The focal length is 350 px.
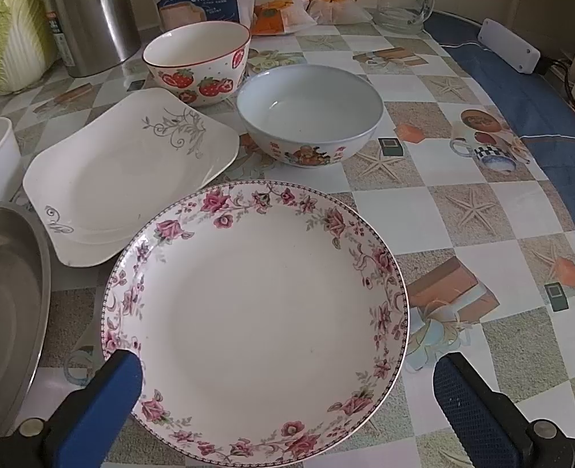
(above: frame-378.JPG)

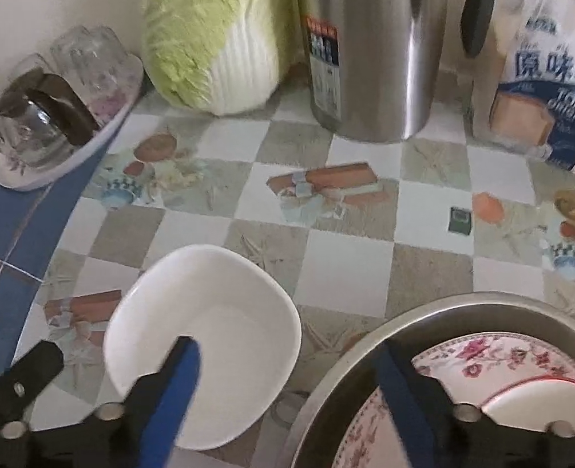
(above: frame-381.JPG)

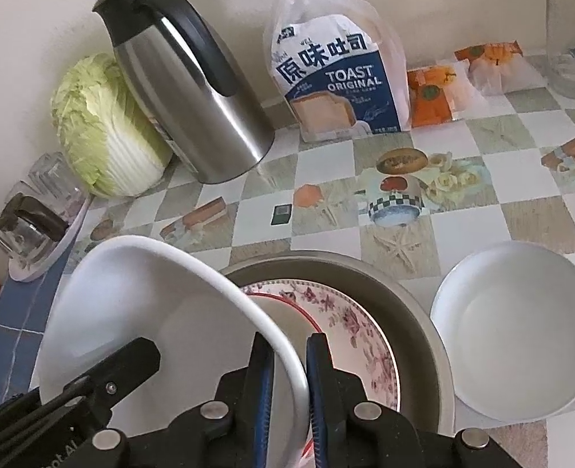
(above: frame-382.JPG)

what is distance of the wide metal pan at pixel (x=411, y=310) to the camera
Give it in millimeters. 202 mm.
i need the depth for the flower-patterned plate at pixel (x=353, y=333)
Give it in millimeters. 222 mm.
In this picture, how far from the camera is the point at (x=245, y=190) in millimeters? 413 mm.
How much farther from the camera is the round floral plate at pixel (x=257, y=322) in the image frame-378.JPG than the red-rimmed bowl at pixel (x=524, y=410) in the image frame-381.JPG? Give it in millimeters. 88 mm.
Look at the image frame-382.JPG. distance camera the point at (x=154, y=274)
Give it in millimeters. 140 mm.
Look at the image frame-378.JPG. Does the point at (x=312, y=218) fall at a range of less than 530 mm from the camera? Yes.
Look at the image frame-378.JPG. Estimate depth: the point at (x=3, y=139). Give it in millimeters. 248 mm.
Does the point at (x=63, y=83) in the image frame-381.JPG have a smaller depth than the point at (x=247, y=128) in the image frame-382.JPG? Yes.
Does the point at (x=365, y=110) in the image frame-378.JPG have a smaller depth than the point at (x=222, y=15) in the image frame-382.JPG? Yes.
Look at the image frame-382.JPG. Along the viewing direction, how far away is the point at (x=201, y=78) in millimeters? 351 mm.
